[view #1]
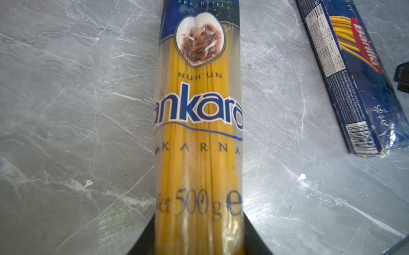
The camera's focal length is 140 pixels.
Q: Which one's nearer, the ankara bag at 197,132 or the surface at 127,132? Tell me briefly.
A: The ankara bag at 197,132 sits closer.
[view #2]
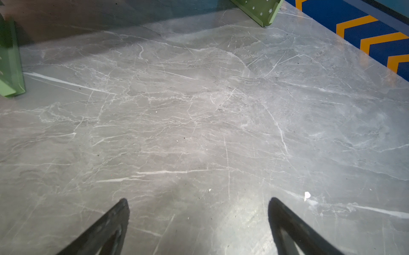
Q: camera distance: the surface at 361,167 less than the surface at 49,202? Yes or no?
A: No.
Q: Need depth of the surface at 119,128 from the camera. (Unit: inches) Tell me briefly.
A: Roughly 7.4 in from the viewpoint.
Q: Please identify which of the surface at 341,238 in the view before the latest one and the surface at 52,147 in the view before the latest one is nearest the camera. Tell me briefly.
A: The surface at 52,147 in the view before the latest one is nearer the lens.
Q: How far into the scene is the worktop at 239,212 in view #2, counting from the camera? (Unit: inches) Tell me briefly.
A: Estimated at 6.4 in.
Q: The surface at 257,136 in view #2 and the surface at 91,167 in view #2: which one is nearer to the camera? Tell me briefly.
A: The surface at 91,167 in view #2, by the look of it.
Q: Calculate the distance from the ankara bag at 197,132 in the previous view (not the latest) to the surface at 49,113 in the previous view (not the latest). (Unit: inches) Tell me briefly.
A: Estimated: 6.8 in.
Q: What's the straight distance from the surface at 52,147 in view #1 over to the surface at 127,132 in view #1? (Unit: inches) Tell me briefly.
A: Close to 2.8 in.
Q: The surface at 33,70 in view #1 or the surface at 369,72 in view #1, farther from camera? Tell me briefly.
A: The surface at 369,72 in view #1 is further away.
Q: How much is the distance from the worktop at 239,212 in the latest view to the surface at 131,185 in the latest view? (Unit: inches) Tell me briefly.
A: Estimated: 4.9 in.
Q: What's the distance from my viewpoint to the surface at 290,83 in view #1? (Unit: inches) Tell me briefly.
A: About 8.3 in.
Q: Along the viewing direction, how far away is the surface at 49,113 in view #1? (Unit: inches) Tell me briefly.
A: Roughly 5.8 in.
